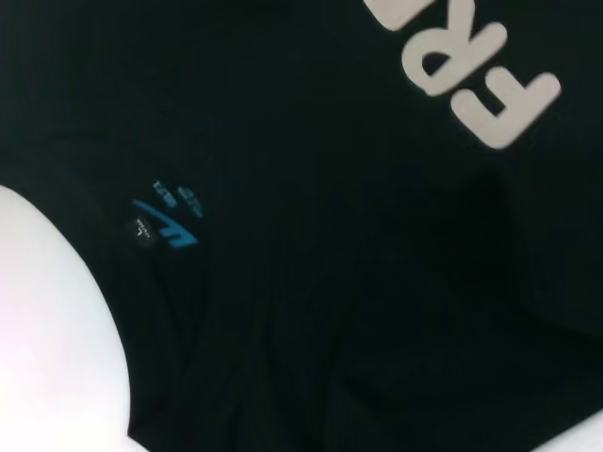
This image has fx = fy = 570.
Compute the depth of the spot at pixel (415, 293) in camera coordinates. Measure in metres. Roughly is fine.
It's about 0.27 m away.

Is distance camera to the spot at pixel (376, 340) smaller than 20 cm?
nope

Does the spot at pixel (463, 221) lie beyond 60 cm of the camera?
nope

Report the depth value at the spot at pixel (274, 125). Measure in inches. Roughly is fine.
About 11 in.

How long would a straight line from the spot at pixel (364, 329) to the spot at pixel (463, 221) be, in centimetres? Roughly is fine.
Approximately 7 cm.

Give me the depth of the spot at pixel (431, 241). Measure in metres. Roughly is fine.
It's roughly 0.28 m from the lens.

